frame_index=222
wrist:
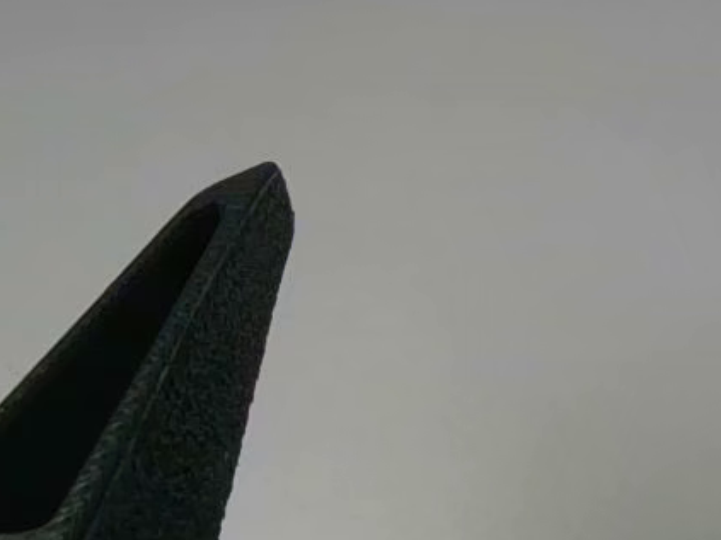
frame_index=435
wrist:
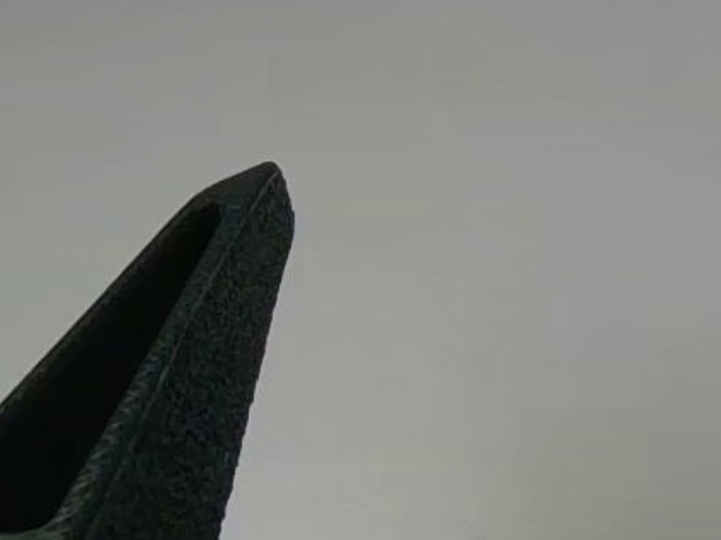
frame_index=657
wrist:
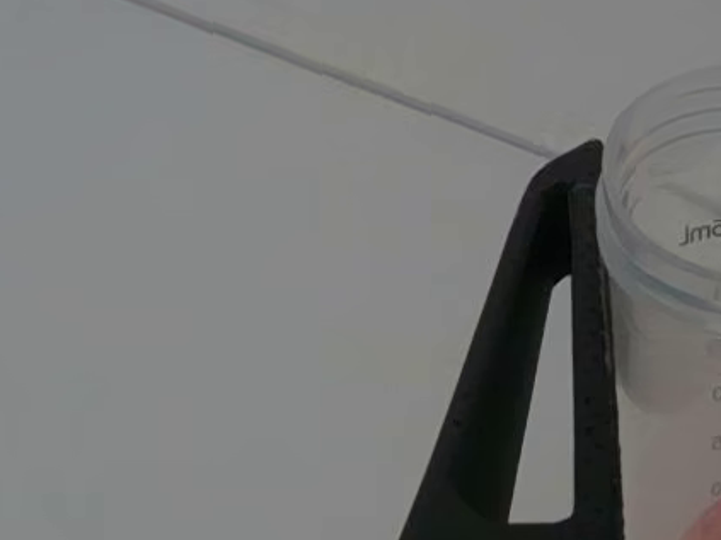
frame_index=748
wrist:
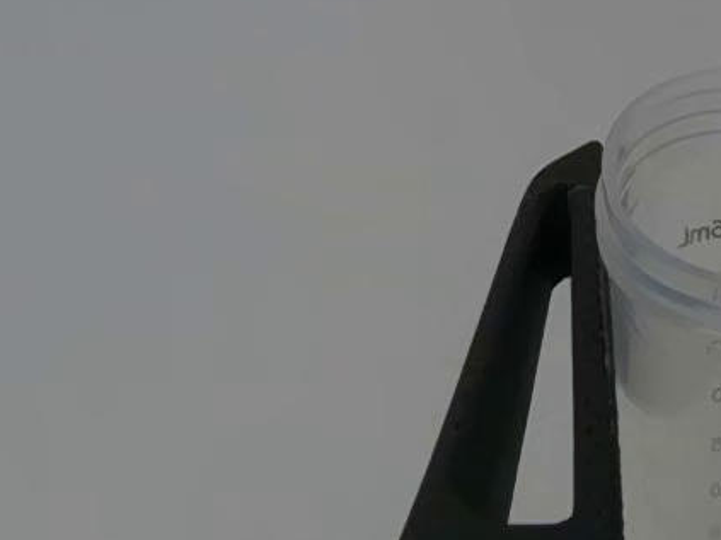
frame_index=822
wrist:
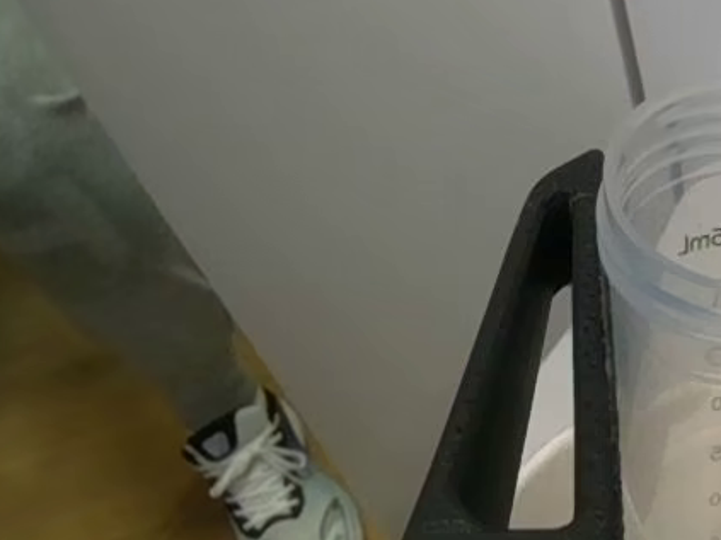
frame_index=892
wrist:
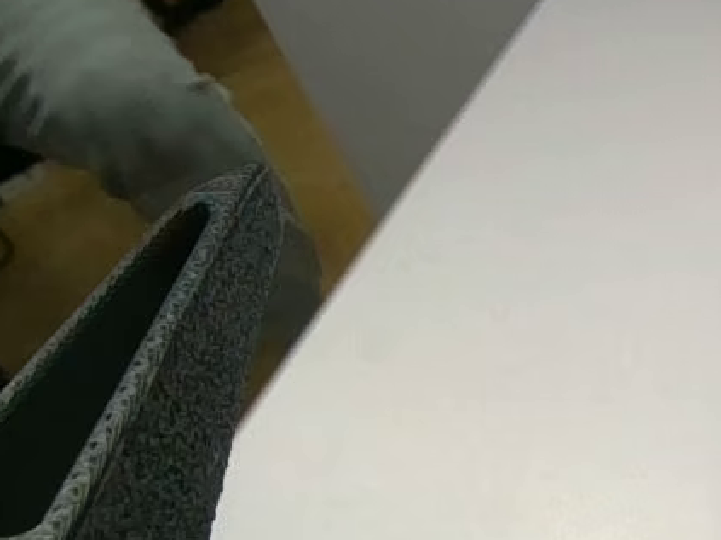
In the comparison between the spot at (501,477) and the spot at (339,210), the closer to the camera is the spot at (501,477).
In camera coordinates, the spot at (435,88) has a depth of 1.056 m.
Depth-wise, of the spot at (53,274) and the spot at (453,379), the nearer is the spot at (453,379).
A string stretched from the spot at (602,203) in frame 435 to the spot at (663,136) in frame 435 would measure 0.036 m.
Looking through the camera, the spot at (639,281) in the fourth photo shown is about 0.106 m away.
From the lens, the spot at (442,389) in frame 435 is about 0.277 m away.
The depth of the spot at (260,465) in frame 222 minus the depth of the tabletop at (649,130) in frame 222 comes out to -0.058 m.
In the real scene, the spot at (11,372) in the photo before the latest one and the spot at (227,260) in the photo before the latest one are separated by 0.878 m, point to point.
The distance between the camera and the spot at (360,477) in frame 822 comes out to 1.085 m.
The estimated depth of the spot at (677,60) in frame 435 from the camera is 0.357 m.
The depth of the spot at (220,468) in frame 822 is 1.217 m.
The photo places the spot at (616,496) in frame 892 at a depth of 0.314 m.
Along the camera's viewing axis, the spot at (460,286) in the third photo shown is 0.386 m out.
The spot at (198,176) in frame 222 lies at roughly 0.354 m from the camera.
